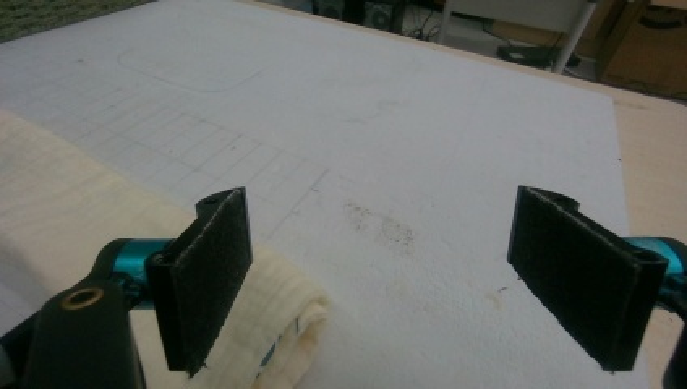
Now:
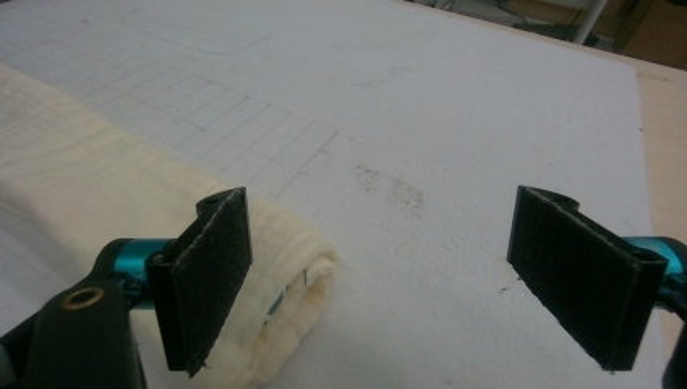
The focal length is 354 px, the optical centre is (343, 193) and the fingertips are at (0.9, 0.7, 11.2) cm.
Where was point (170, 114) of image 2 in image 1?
[164, 154]
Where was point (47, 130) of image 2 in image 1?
[43, 176]
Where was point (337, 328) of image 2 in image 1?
[330, 372]
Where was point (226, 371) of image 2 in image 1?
out of view
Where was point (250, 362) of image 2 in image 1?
out of view
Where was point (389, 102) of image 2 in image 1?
[378, 138]
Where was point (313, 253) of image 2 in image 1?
[304, 301]
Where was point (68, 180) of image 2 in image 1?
[63, 229]
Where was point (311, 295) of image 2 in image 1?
[304, 342]
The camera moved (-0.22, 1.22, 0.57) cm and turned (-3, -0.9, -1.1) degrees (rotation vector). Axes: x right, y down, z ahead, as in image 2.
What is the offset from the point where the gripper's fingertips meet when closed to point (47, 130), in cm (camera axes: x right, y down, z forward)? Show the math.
Match in image 1: (43, 176)
Lens distortion: small
With the camera's turn undone = (43, 176) rotated by (3, 0.9, 1.1) degrees = (52, 152)
Disparity in y = 152 - 130 = 22 px
Pixels from centre = 152 - 193 = -41 px
Depth = (focal length × move down - pixels from centre × move ahead) / disparity = (354 × 1.22 - (-41) × 0.57) / 22 = (431.88 - (-23.37)) / 22 = 455.25 / 22 = 20.7 cm
Right of the camera ≈ -17.5 cm
Down from the camera ≈ -3.8 cm
Offset = (right, down, depth) - fingertips = (-17.5, -3.8, 20.7) - (0.9, 0.7, 11.2) = (-18.4, -4.5, 9.5) cm
Would the fingertips close on that exact spot? no
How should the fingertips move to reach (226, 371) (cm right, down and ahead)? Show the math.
Match in image 1: out of view, so can't triangulate
Depth ≈ 12.2 cm
Right of the camera = (x - centre x) × depth / focal length = (226 - 343) × 12.2 / 354 = -4.0 cm
Down from the camera = (y - centre y) × depth / focal length = (371 - 193) × 12.2 / 354 = 6.1 cm
Offset = (right, down, depth) - fingertips = (-4.0, 6.1, 12.2) - (0.9, 0.7, 11.2) = (-4.9, 5.4, 1.0) cm
Would the fingertips close on that exact spot? no
